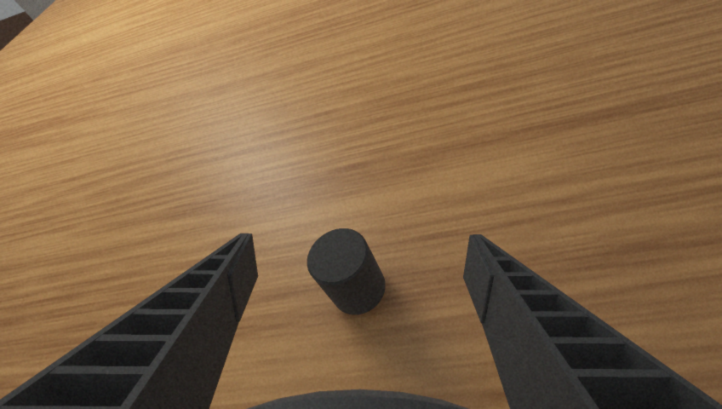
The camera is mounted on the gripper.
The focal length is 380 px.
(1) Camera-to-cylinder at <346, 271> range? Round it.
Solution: 14 cm
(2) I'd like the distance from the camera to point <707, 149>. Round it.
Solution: 17 cm
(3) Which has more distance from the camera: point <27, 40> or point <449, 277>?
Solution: point <27, 40>
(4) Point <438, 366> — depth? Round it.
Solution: 14 cm
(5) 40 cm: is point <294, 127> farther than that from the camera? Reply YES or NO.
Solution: NO
